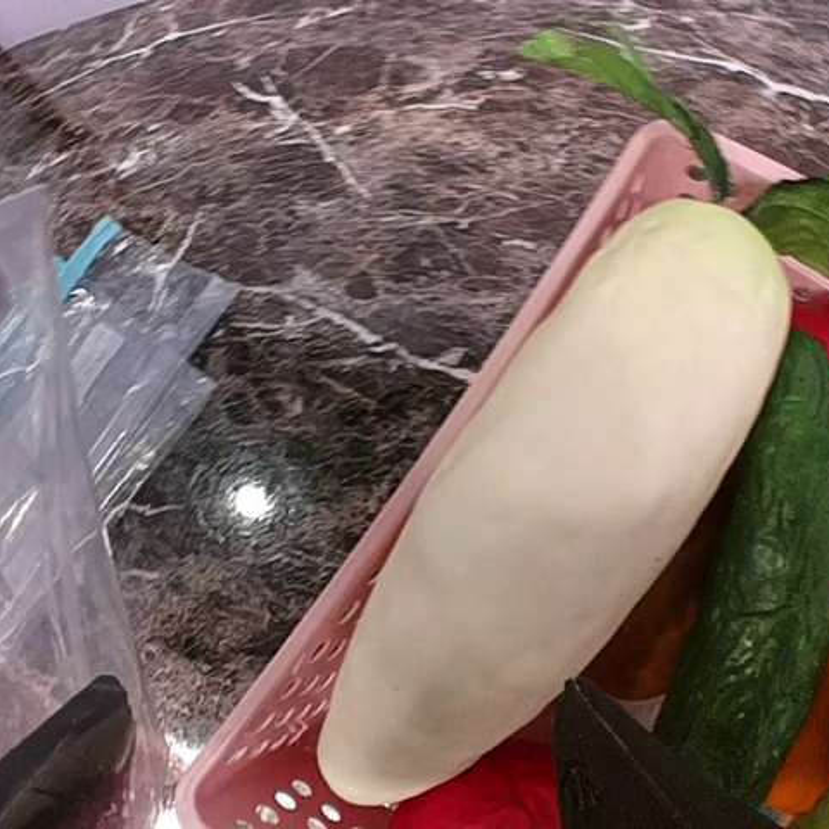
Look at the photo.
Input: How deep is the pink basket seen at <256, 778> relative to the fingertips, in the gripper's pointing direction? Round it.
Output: Roughly 4 centimetres.
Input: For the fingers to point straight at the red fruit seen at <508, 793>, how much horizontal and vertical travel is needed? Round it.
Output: Right: 5 centimetres; down: 7 centimetres.
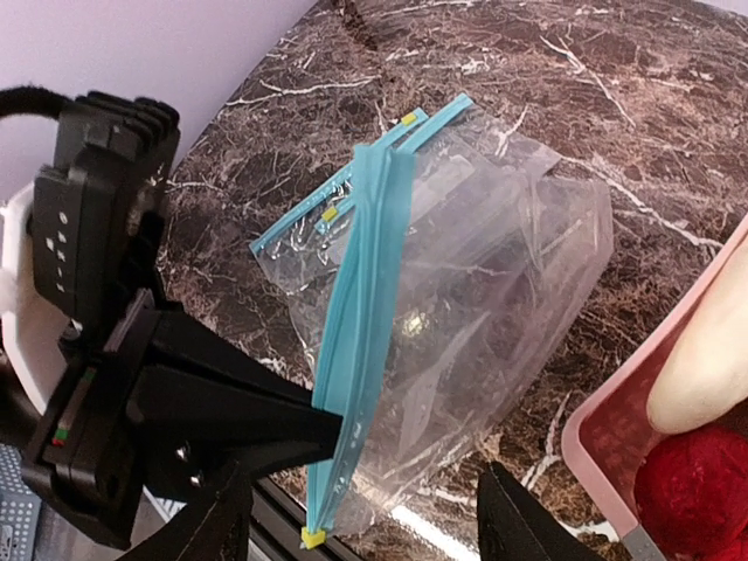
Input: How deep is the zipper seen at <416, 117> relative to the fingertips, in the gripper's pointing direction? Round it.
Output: Roughly 36 centimetres.
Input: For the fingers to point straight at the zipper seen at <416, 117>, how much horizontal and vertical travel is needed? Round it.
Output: Right: 5 centimetres; up: 7 centimetres.
